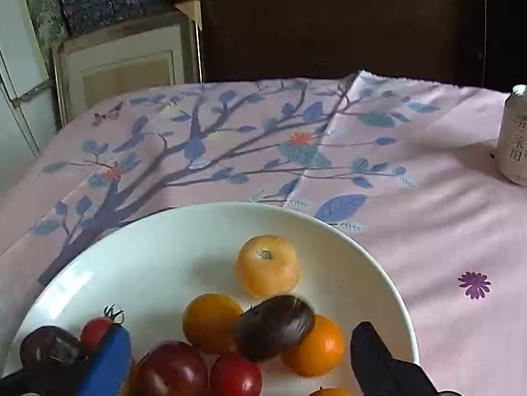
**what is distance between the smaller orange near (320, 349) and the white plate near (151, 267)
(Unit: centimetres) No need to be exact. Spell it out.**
Fifteen centimetres

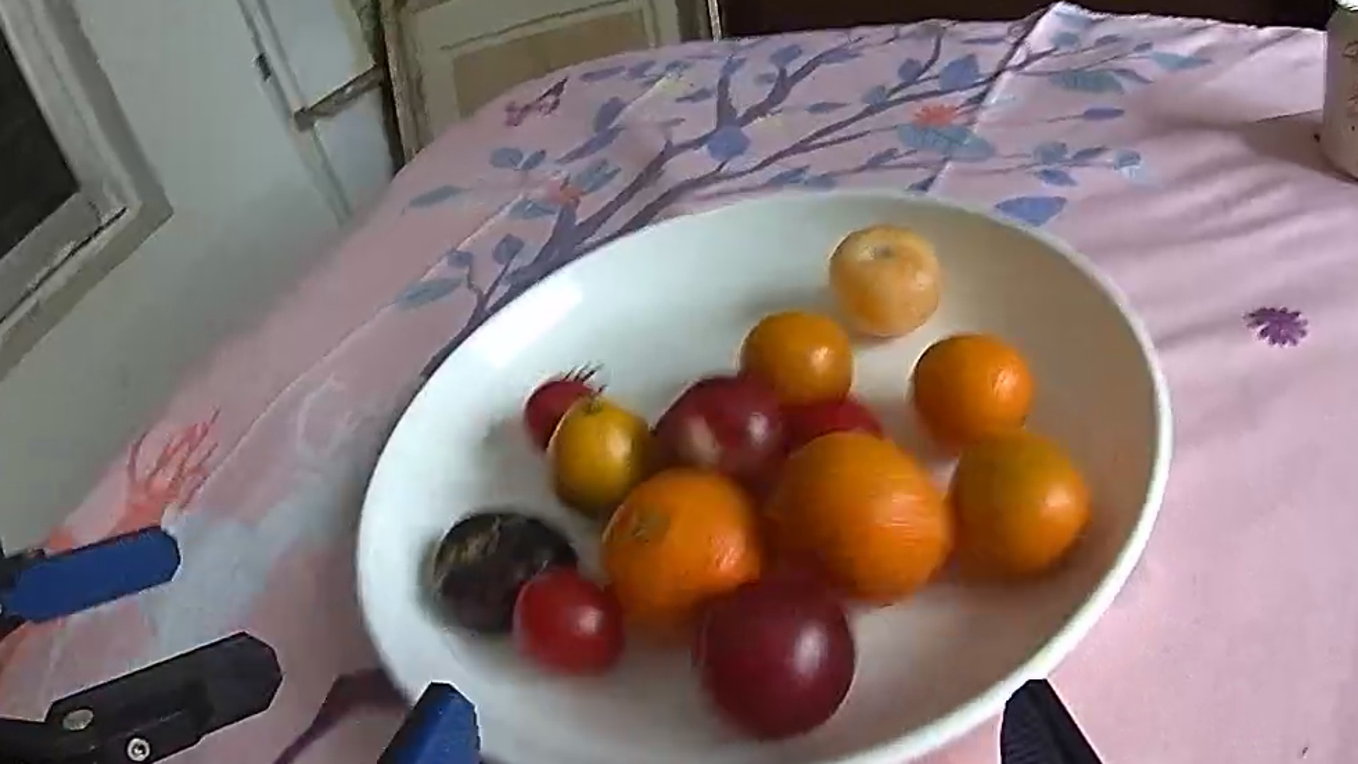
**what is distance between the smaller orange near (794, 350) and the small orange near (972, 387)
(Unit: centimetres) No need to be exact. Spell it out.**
Six centimetres

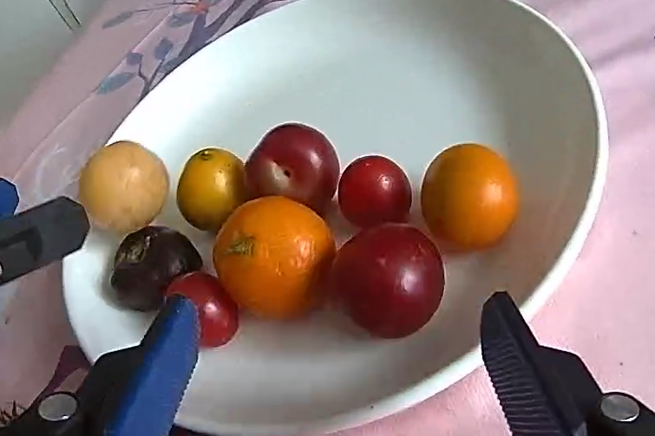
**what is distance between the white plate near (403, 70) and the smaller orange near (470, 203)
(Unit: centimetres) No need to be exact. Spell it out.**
Twelve centimetres

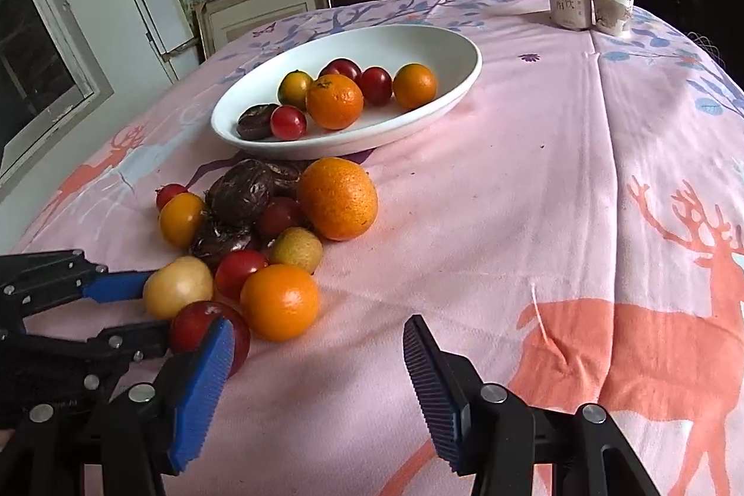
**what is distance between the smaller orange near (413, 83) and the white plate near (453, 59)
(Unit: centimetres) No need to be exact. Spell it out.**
Nine centimetres

